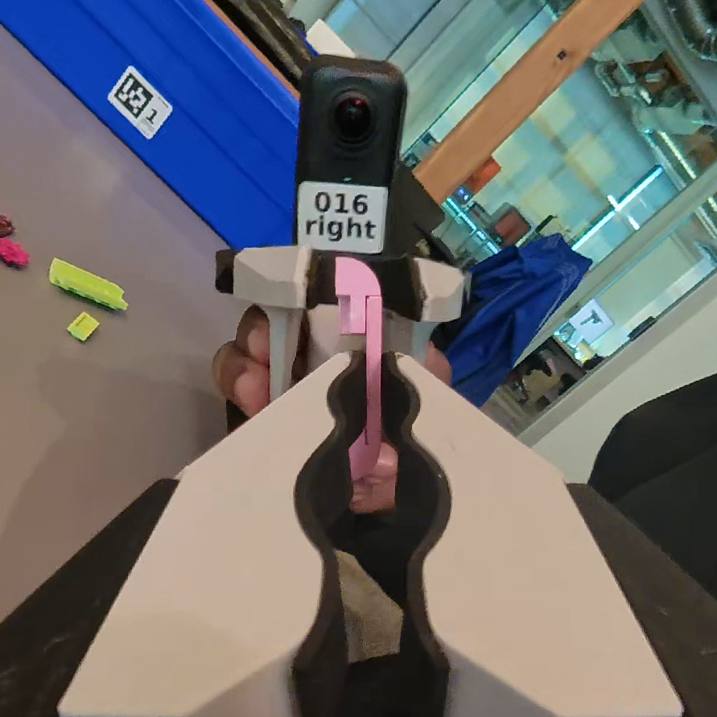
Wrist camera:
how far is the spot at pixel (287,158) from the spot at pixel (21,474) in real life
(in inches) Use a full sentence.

Measured in 3D, the distance from the spot at pixel (21,474) to the spot at pixel (287,158) is 13.6 in.

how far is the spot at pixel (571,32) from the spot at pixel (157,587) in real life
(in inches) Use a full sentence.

Measured in 3D, the distance from the spot at pixel (157,587) to the spot at pixel (571,32) is 121.5 in.

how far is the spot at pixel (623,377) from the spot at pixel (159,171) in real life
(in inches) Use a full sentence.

Measured in 3D, the distance from the spot at pixel (159,171) to the spot at pixel (623,377) is 112.8 in.

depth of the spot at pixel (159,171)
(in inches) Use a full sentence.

From the viewpoint of this photo, the spot at pixel (159,171) is 20.3 in away.

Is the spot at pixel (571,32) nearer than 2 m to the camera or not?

No

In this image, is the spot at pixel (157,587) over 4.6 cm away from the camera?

Yes

